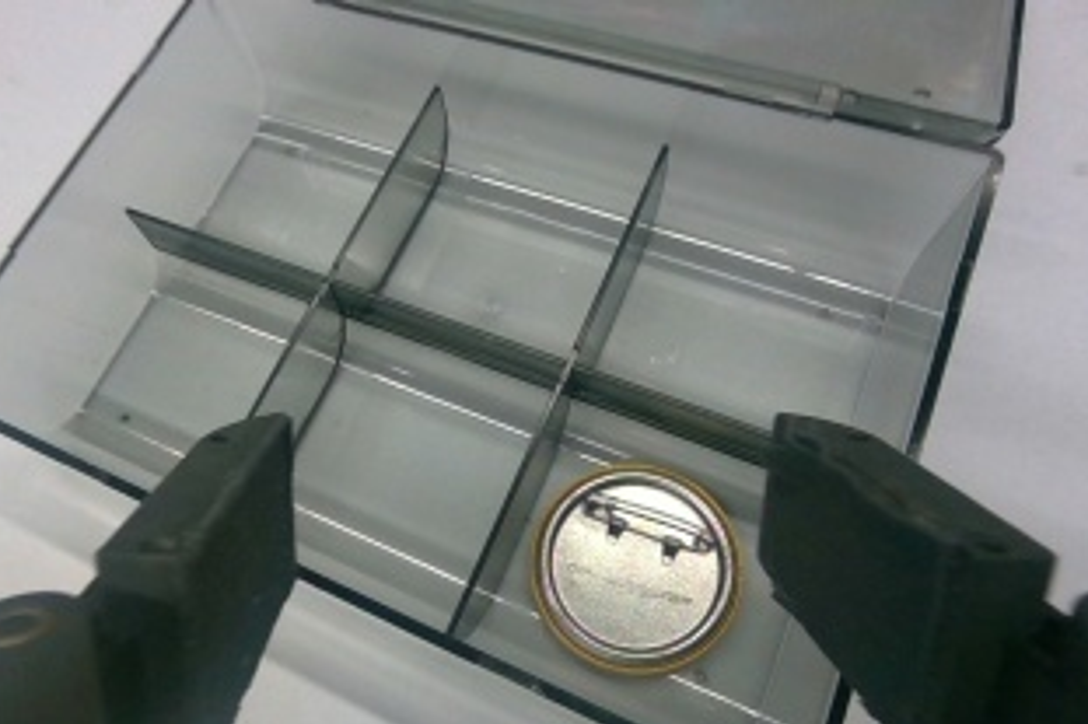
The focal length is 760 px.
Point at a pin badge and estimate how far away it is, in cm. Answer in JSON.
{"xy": [638, 571], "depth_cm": 15.9}
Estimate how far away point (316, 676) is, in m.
0.167
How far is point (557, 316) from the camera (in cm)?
18.7
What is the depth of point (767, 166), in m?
0.183
